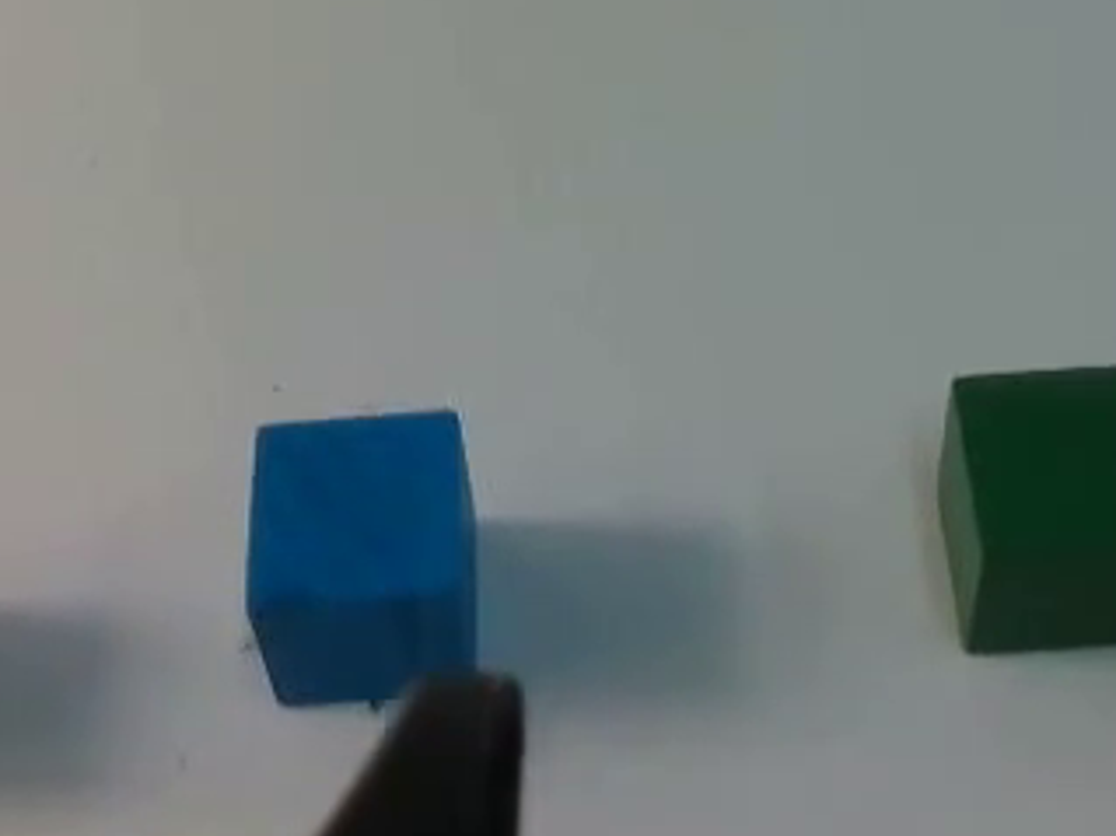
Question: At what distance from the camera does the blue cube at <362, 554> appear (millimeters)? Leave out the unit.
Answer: 486

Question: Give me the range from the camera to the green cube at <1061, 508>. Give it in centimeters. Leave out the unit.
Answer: 49

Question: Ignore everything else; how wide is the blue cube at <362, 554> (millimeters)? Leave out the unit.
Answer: 53

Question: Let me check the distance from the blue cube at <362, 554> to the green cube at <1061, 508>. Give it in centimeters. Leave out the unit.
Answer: 16

